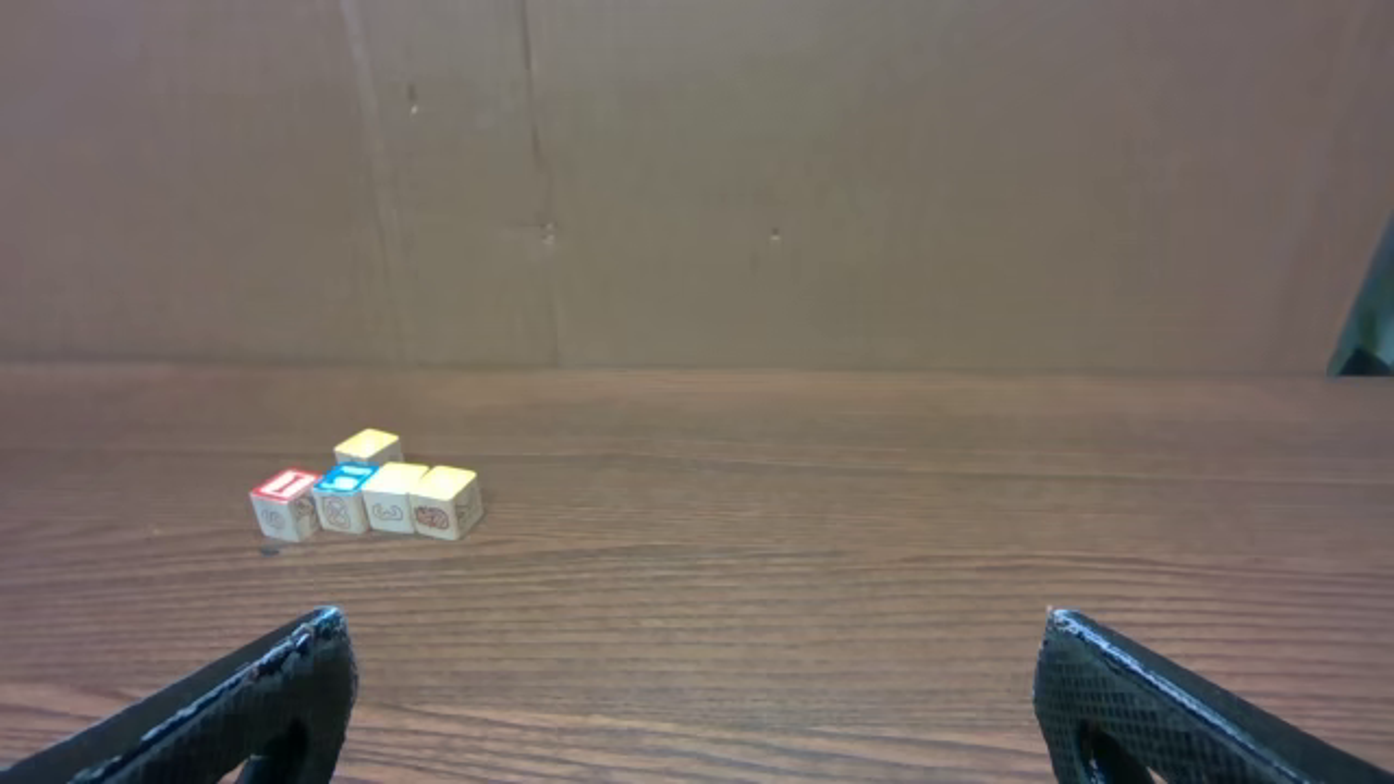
required jaw opening for the pale yellow wooden cube at pixel (447, 504) (centimetres):
3.8
the red-and-white cube at pixel (284, 504) width, estimated (centimetres):
3.4
camera-to-pale yellow wooden cube at pixel (447, 504) distance (centimetres):
40.8
the red-and-white cube at pixel (284, 504) depth value (centimetres):
41.1
